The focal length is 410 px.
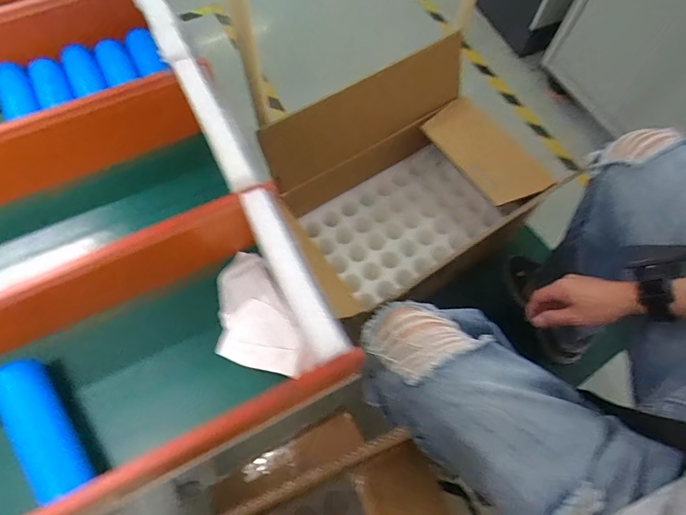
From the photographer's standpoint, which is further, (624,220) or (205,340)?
(624,220)

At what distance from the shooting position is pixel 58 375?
0.401 meters

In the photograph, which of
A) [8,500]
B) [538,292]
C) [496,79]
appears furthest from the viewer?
[496,79]

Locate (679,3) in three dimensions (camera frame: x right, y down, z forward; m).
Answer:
(0.688, -0.519, 0.843)

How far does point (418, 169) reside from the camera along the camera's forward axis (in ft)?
3.217

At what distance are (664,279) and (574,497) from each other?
287mm

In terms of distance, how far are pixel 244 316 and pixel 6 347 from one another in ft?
0.842

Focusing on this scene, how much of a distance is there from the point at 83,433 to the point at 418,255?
2.228 feet

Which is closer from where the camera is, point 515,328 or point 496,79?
point 515,328

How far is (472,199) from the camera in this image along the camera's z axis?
918 mm

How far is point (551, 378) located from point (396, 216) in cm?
50.5

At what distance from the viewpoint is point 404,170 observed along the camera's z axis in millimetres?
985

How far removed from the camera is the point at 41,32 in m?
0.572

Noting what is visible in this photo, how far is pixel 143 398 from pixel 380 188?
702mm

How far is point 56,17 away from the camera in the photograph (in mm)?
564

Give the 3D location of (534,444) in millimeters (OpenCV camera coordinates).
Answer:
(207, 202, 446)

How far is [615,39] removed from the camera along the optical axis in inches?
38.50

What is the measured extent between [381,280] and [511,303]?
0.336 metres

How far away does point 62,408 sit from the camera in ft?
1.251

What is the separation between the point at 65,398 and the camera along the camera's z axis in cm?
39.5

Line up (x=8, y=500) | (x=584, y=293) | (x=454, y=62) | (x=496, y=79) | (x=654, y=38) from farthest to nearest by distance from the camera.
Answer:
(x=496, y=79), (x=654, y=38), (x=454, y=62), (x=584, y=293), (x=8, y=500)

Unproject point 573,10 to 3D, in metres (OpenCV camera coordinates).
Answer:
(0.989, -1.062, 1.774)

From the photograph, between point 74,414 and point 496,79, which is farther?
point 496,79
